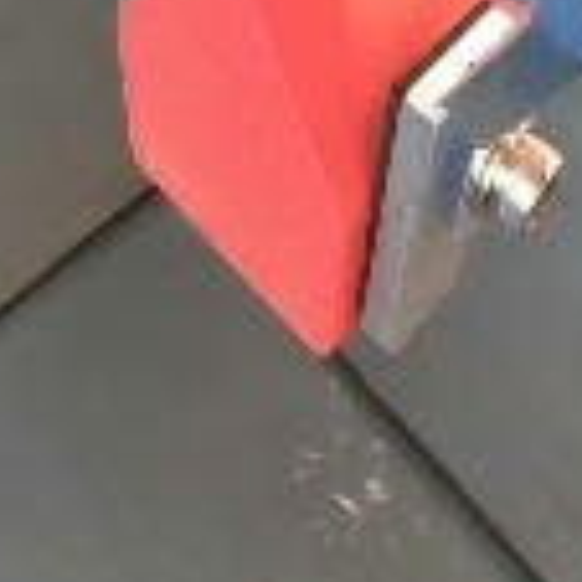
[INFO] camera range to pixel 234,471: 0.382m.
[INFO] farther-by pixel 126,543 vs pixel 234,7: 0.240m.
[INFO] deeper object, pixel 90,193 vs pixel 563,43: Pixel 90,193.
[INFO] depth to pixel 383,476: 0.388m.
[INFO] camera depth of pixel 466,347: 0.380m.
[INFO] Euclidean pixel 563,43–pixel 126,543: 0.298m.
